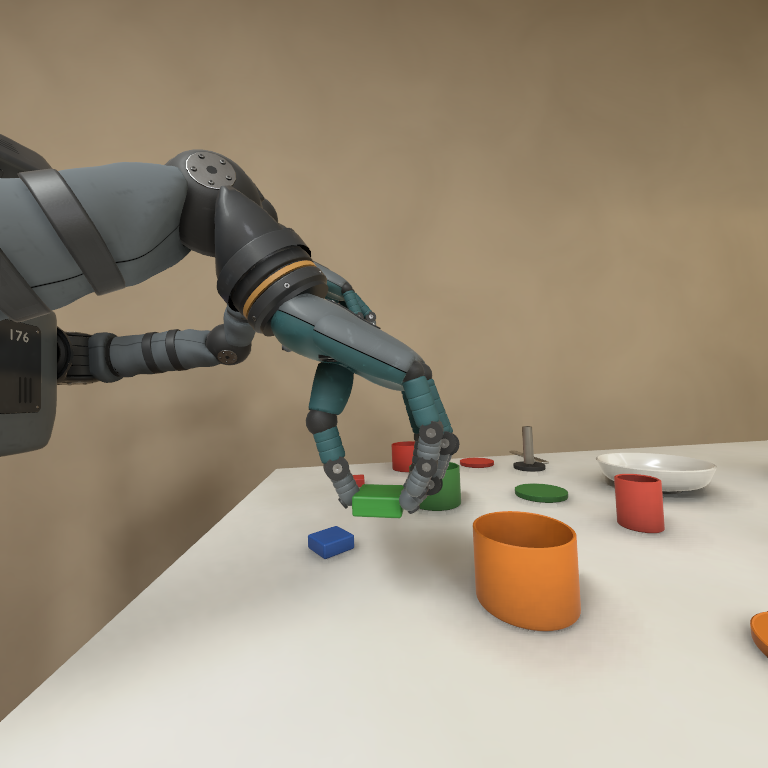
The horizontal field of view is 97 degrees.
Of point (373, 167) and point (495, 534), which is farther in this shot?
point (373, 167)

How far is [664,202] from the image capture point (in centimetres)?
113.8

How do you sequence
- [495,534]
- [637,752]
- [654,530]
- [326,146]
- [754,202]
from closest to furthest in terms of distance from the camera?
[637,752] → [495,534] → [654,530] → [326,146] → [754,202]

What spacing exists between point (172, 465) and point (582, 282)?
1.389 meters

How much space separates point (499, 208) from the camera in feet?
3.558

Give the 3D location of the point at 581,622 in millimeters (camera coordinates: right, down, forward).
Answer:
(125, 151, 212)

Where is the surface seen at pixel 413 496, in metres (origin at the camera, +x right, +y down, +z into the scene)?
(0.018, 0.067, 0.200)

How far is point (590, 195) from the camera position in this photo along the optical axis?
1115 millimetres

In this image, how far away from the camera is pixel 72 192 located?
161mm

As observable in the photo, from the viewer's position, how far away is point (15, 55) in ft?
3.189

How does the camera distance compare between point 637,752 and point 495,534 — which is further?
point 495,534

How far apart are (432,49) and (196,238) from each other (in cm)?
135.4

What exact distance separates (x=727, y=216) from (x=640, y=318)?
49.4 cm

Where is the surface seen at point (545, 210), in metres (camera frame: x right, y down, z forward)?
(0.529, -0.569, 1.098)

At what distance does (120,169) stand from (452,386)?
946mm

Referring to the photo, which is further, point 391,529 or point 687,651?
point 391,529

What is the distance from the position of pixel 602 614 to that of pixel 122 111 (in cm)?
153.5

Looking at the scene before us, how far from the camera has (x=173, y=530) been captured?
0.958 metres

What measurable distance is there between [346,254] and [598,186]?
34.47 inches

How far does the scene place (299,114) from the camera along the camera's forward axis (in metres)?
1.039

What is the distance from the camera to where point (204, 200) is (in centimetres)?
19.5

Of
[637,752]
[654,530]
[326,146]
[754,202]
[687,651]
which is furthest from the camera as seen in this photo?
[754,202]

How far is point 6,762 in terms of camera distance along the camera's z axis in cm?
14.1
